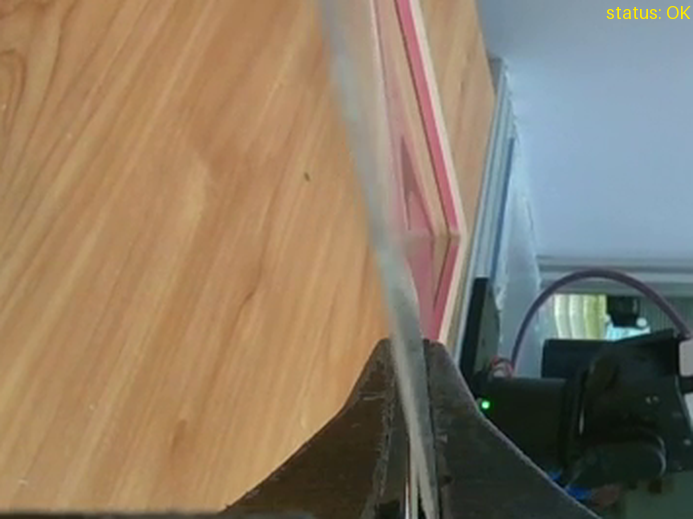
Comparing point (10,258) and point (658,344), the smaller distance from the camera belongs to point (10,258).
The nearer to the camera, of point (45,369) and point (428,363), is point (428,363).
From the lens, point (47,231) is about 182 mm away.
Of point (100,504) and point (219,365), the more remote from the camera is point (219,365).
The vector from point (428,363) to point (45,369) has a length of 93 mm.
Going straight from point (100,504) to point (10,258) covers 64 mm.
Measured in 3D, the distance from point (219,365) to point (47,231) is 83 mm.
